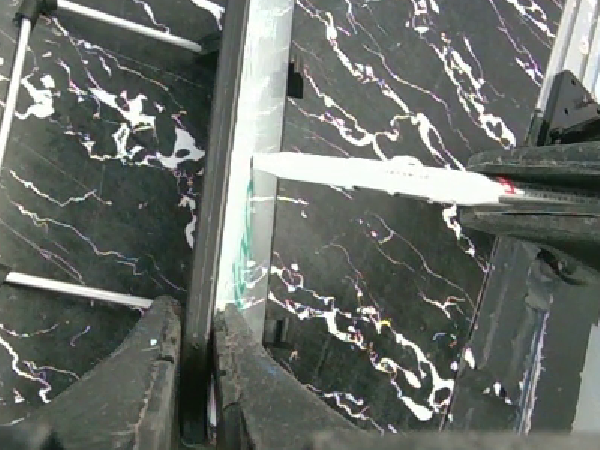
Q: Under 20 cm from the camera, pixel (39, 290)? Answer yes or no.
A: no
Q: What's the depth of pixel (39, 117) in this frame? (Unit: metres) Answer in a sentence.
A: The distance between the lens and pixel (39, 117) is 0.311 m.
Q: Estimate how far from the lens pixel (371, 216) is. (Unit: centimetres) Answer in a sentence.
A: Measured from the camera, pixel (371, 216) is 44.0 cm away.
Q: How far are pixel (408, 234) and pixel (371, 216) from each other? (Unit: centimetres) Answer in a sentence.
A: The Euclidean distance from pixel (408, 234) to pixel (371, 216) measures 3.5 cm.
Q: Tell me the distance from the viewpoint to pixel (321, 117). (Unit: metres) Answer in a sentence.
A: From the viewpoint of this photo, pixel (321, 117) is 0.436 m away.
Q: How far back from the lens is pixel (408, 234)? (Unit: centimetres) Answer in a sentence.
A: The range from the camera to pixel (408, 234) is 45.9 cm.
